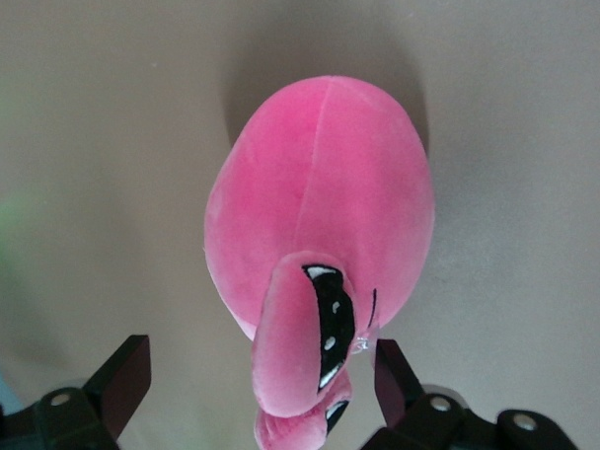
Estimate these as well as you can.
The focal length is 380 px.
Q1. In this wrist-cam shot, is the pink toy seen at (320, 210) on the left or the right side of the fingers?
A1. Right

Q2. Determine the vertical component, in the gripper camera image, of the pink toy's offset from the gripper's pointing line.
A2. Up by 65 millimetres

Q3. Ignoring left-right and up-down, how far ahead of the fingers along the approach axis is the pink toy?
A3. Roughly 9 millimetres

